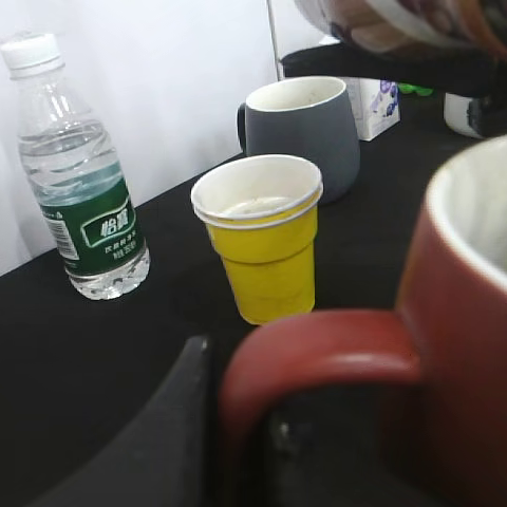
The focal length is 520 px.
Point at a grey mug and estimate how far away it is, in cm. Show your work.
Pixel: (301, 132)
Edge pixels: (247, 145), (357, 137)
Apparent size = sqrt((357 - 247)**2 + (145 - 137)**2) = 110 px
Physical size ~ 8.9 cm
Distance = focal length * physical size / apparent size = 520 * 8.9 / 110 = 42.1 cm
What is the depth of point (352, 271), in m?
0.342
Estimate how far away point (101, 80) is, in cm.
44.2
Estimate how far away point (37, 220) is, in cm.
43.5
